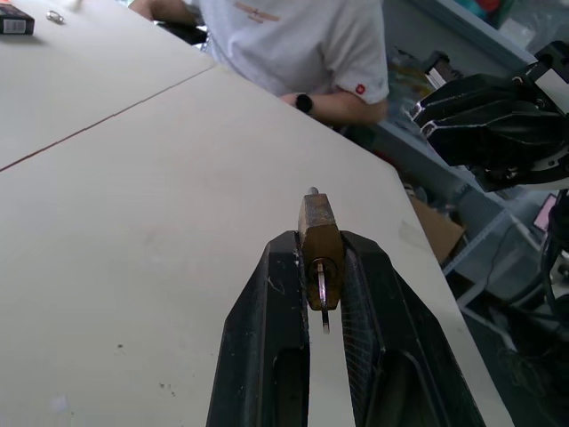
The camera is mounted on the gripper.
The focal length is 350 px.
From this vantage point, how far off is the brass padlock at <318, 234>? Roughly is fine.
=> About 3 inches.
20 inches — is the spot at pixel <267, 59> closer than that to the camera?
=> No.
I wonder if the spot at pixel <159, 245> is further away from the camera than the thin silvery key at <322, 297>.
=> Yes.
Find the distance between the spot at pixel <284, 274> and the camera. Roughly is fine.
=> About 3 inches.
